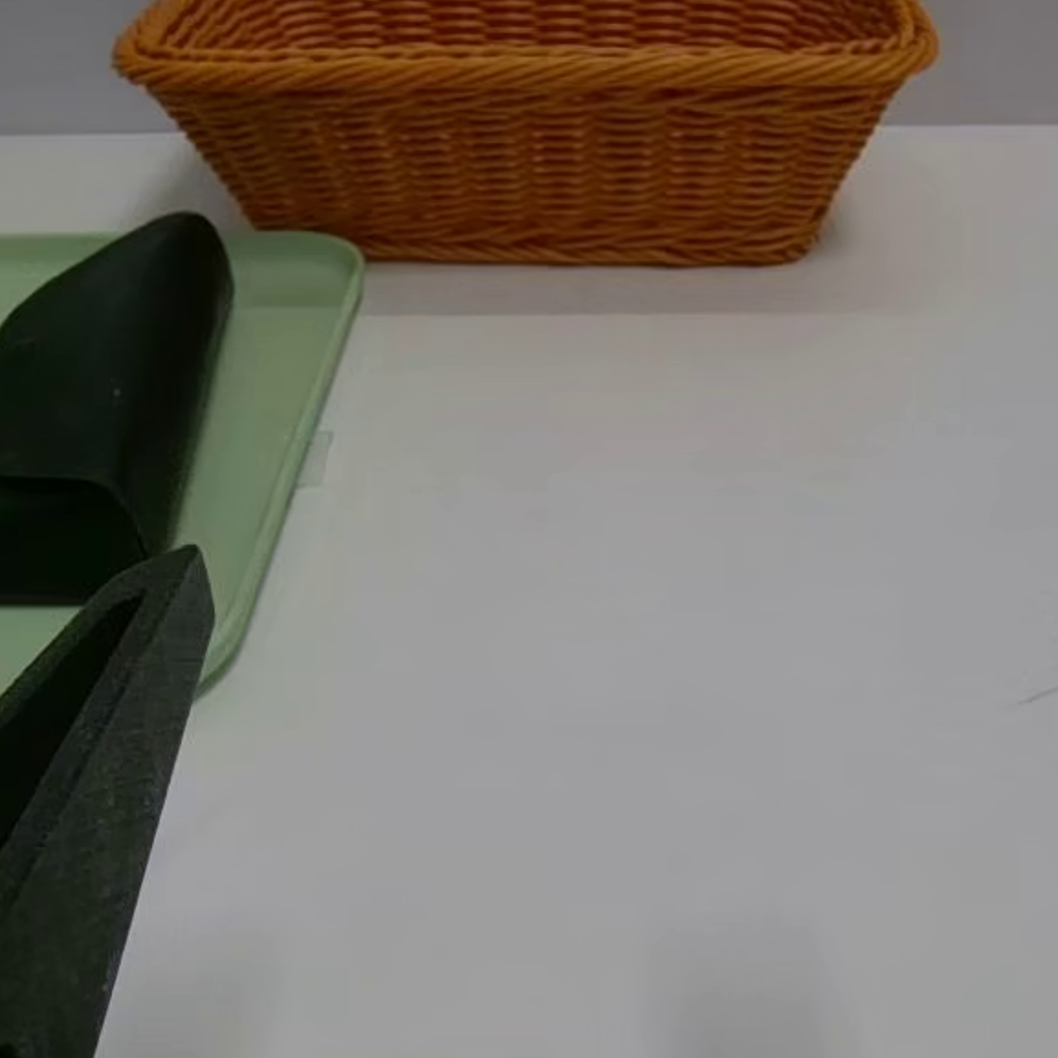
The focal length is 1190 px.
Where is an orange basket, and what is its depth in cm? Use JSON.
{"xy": [543, 116], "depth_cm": 41.4}
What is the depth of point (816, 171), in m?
0.43
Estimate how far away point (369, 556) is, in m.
0.33
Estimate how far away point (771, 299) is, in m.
0.45
